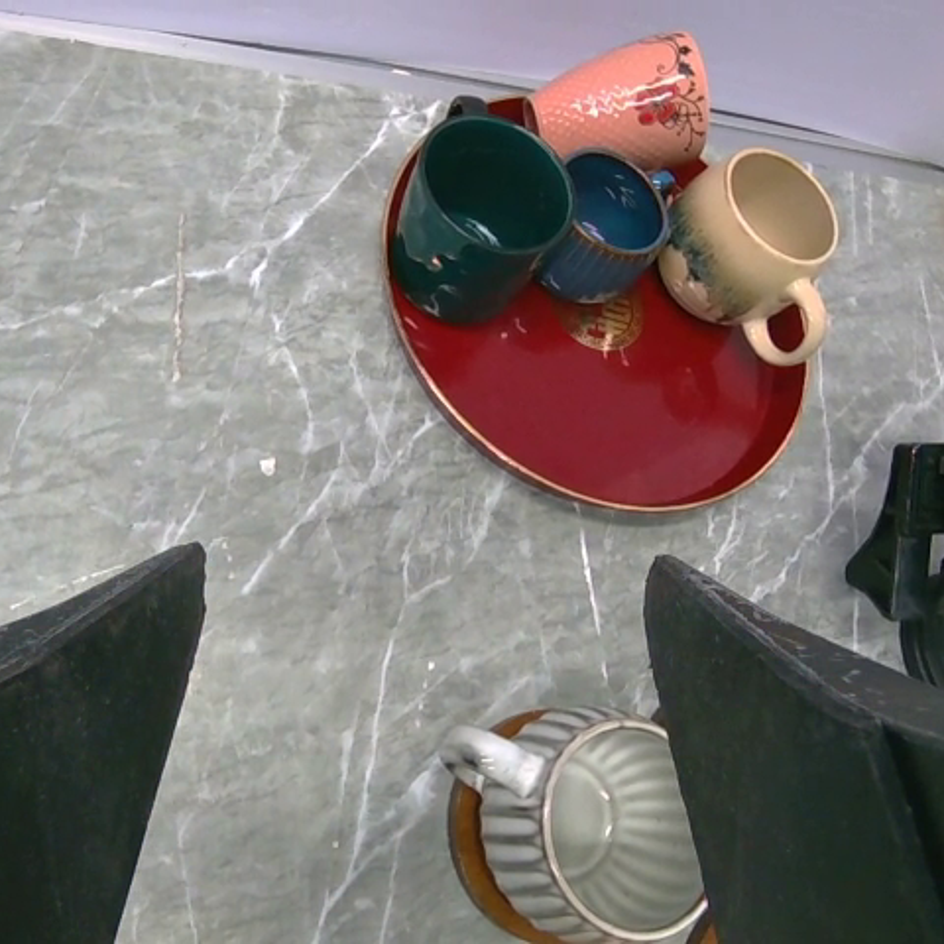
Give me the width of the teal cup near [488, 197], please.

about 0.08 meters

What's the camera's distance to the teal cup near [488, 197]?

about 0.46 meters

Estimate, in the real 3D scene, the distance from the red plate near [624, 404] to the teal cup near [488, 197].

about 0.15 meters

